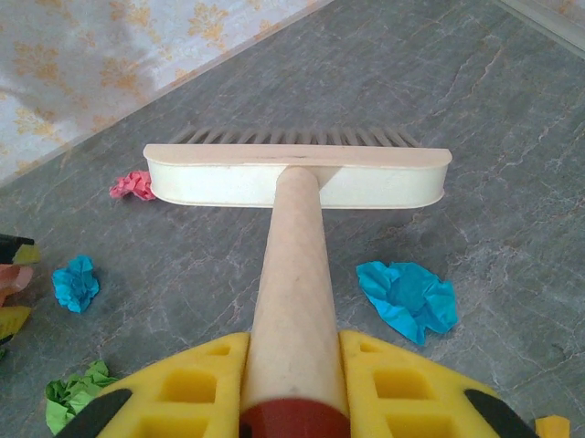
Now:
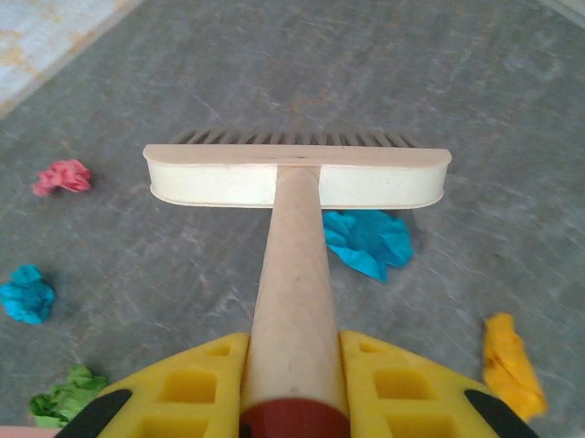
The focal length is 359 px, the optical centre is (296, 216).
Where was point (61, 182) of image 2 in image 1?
[133, 189]
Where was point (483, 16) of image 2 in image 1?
[568, 98]
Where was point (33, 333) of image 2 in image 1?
[70, 321]
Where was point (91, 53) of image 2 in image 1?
[189, 87]
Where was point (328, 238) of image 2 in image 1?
[368, 286]
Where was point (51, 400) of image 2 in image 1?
[66, 388]
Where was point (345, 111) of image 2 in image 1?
hidden
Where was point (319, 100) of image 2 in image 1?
hidden
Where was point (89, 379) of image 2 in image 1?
[104, 377]
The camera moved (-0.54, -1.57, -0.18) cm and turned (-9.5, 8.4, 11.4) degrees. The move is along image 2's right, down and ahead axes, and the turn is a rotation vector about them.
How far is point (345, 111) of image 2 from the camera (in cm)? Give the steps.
Same point in image 1: hidden, so can't triangulate
Estimated depth ≈ 31.0 cm
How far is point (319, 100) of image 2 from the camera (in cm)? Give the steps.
Same point in image 1: hidden, so can't triangulate
Estimated depth ≈ 32.1 cm
